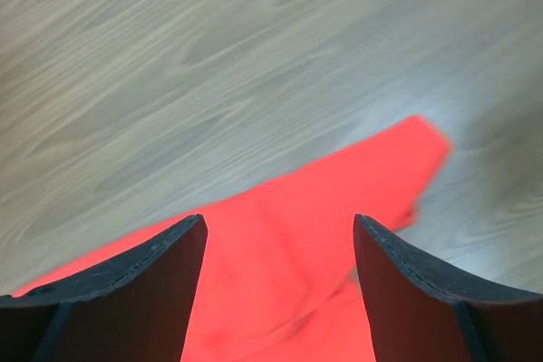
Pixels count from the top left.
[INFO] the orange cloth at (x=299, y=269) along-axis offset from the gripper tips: 0.059 metres
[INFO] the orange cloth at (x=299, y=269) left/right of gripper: right
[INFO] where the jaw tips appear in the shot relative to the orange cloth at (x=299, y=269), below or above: above
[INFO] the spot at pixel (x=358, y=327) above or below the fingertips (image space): below
